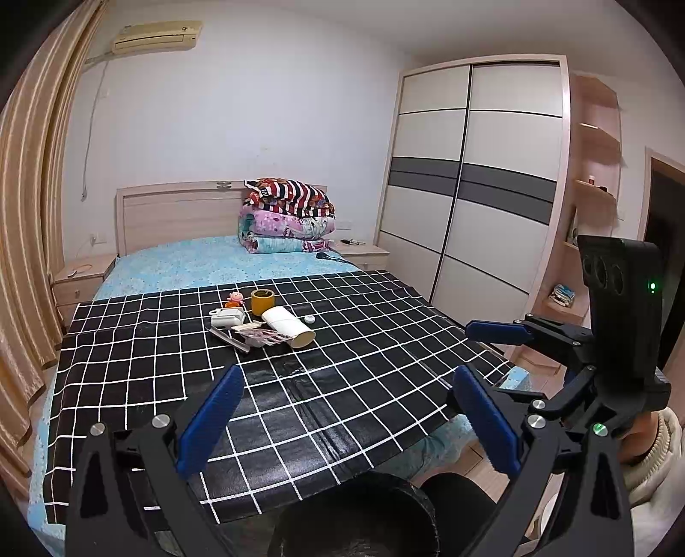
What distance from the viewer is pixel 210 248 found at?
1.534 meters

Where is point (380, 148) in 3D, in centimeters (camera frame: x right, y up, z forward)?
(28.5, 129.8, 211.5)

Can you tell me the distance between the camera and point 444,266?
1918 mm

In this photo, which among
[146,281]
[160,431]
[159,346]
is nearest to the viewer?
[160,431]

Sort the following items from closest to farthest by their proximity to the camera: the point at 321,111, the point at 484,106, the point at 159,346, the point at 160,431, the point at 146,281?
1. the point at 160,431
2. the point at 159,346
3. the point at 146,281
4. the point at 484,106
5. the point at 321,111

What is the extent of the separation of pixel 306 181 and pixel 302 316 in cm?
171.0

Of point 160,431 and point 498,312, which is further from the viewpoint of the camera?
point 498,312

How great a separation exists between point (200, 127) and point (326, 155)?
102.6 cm

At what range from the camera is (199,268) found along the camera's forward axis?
1248mm

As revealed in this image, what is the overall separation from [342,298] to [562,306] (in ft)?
5.514

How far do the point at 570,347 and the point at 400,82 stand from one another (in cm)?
268.8

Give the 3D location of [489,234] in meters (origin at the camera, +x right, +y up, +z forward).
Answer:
(0.955, 0.389, 1.570)

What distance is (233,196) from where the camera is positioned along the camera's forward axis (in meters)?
1.695

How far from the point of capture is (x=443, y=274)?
1.931m

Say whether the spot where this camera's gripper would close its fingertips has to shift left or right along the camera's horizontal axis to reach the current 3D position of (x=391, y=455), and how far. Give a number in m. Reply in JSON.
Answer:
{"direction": "right", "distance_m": 0.052}

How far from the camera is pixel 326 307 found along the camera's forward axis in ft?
1.823

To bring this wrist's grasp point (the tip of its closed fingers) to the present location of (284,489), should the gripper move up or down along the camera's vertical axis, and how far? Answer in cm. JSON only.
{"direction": "down", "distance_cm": 16.7}

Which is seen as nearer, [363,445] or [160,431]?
[160,431]

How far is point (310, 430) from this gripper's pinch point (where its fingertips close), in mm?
206

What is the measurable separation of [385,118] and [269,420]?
2476 mm

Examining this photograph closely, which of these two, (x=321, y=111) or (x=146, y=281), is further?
(x=321, y=111)

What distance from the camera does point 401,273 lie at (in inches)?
90.15

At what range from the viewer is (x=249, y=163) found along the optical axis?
1620mm

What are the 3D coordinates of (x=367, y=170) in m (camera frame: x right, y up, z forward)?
(0.162, 1.077, 2.150)

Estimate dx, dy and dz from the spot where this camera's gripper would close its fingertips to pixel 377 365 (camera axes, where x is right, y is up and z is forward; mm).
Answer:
(46, -84, 282)

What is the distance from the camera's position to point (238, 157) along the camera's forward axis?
1.550 m

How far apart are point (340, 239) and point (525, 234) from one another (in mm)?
1529
